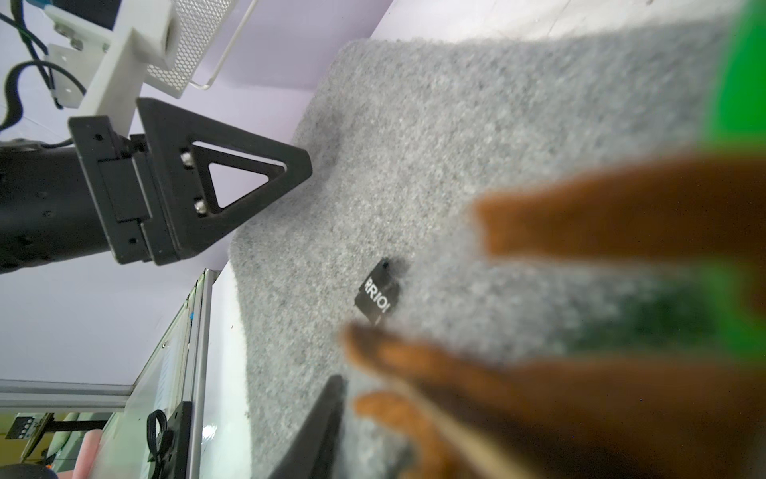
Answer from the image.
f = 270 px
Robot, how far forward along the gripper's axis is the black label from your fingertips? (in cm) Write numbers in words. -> Four centimetres
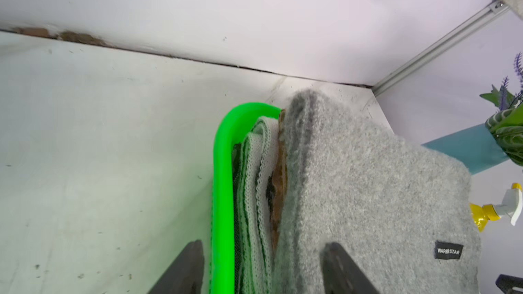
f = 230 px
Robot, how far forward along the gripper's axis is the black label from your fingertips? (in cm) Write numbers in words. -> Twelve centimetres
